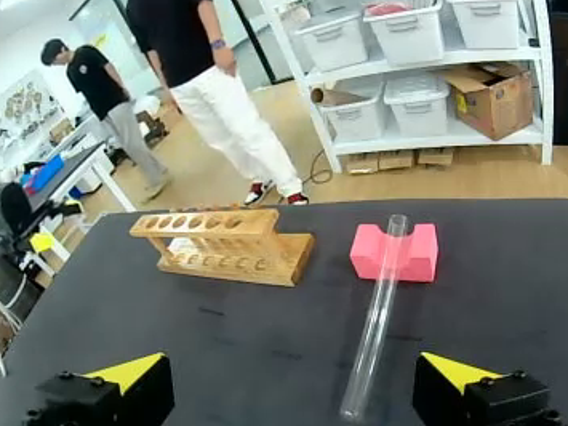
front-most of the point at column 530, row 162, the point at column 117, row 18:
the point at column 530, row 162
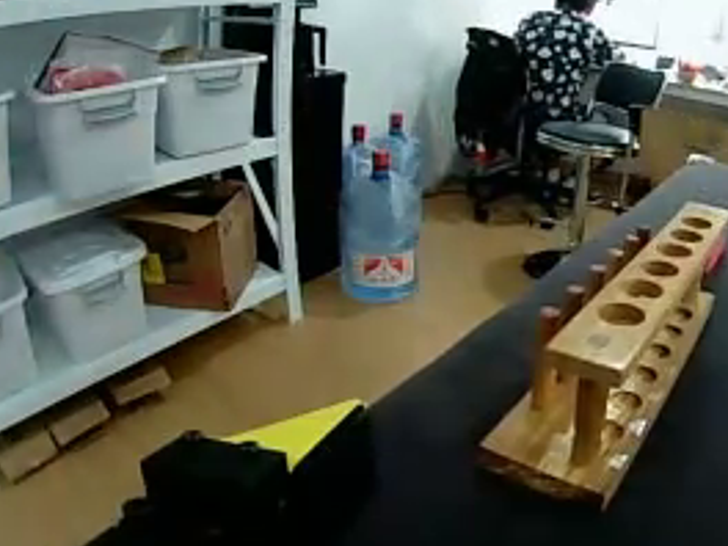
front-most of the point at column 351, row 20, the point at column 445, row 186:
the point at column 351, row 20
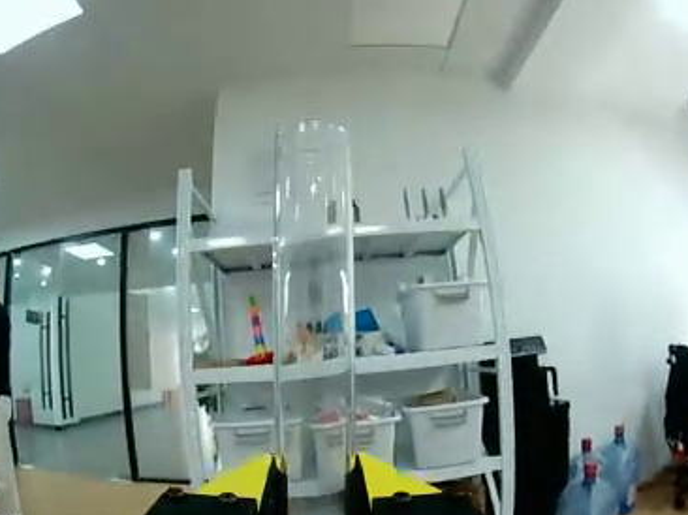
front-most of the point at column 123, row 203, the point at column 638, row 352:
the point at column 638, row 352
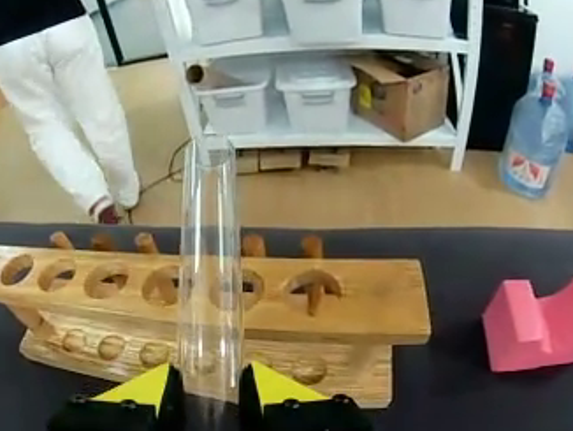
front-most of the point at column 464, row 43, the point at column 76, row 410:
the point at column 76, row 410
